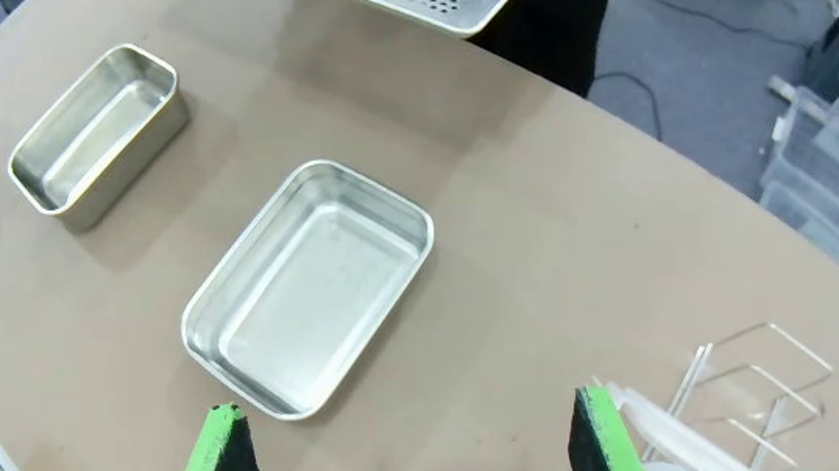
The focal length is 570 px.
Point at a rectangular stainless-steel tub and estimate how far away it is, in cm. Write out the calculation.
Location: (283, 317)
Edges: (239, 238), (374, 331)
Span in the image = √((374 - 239)² + (331 - 238)²) = 164 px
Physical span ≈ 12.7 cm
Depth = focal length · physical span / span in the image = 570 · 12.7 / 164 = 44.1 cm
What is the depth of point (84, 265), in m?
0.484
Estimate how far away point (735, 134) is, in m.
1.524
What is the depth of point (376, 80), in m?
0.533
